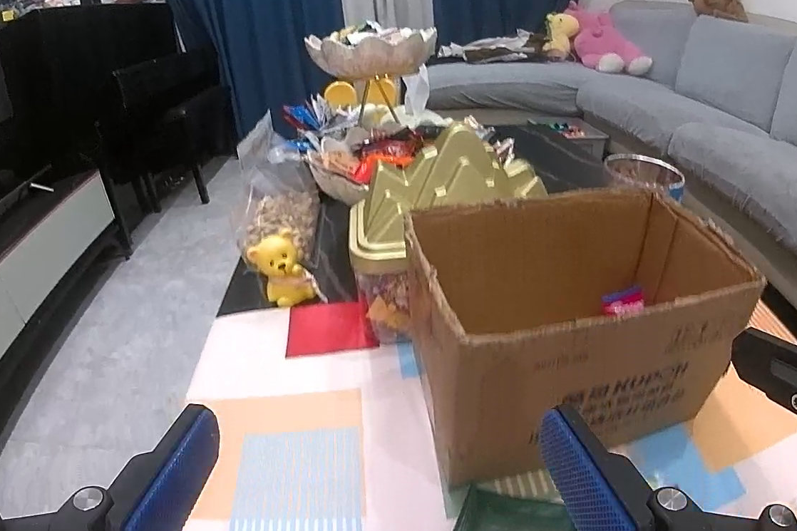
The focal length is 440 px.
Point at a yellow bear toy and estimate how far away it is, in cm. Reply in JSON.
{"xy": [291, 285], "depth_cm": 49.4}
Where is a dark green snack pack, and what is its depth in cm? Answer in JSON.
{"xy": [505, 527], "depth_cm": 25.5}
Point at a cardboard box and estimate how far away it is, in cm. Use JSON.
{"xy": [512, 337], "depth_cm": 20.6}
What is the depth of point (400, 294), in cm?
40.7
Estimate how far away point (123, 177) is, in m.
1.732
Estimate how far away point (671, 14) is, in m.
1.618
